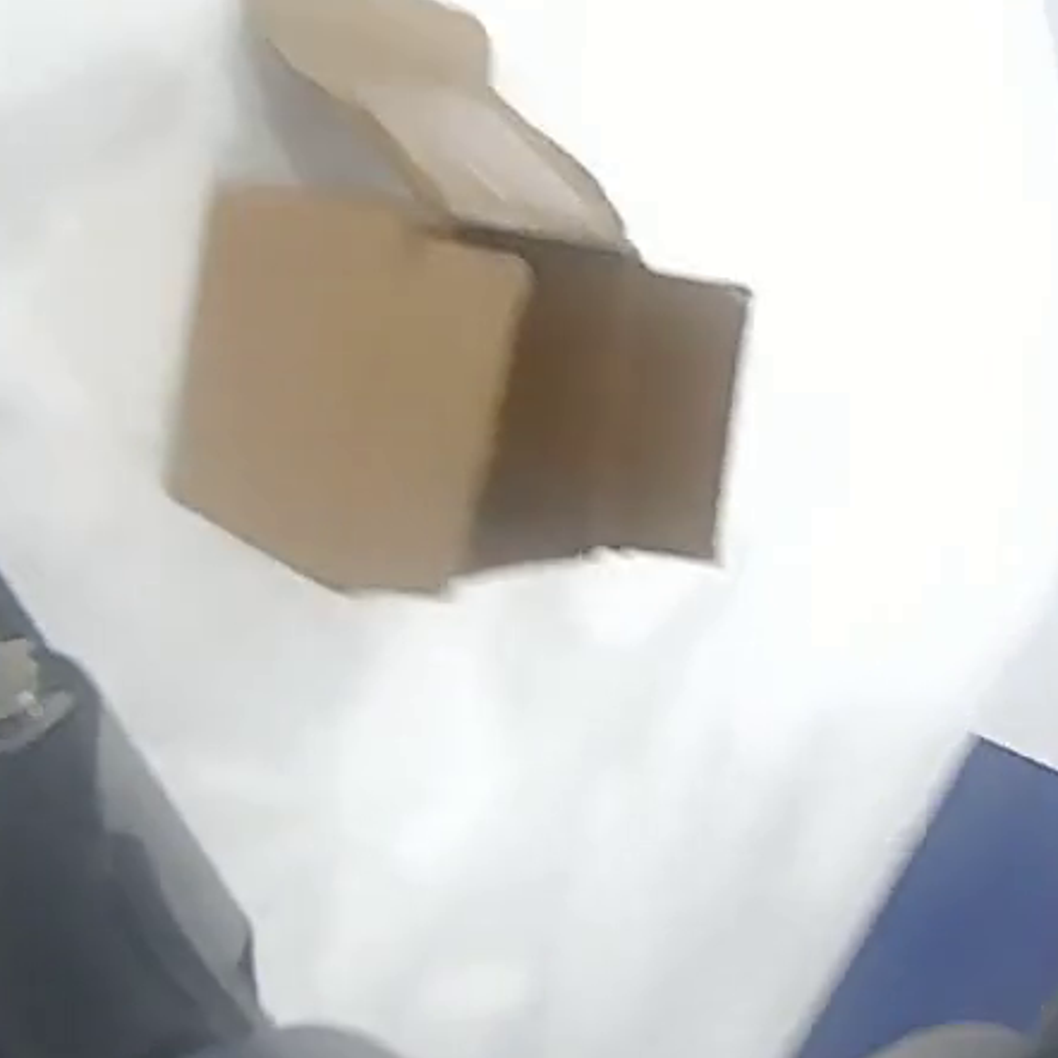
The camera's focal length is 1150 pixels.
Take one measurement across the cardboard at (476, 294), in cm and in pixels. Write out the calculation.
True size ≈ 13.5 cm
Edges: (205, 253), (742, 336)
Apparent size = √((742 − 205)² + (336 − 253)²) = 543 px
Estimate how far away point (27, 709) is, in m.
0.081
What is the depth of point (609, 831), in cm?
46.6
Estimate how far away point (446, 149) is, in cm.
27.1
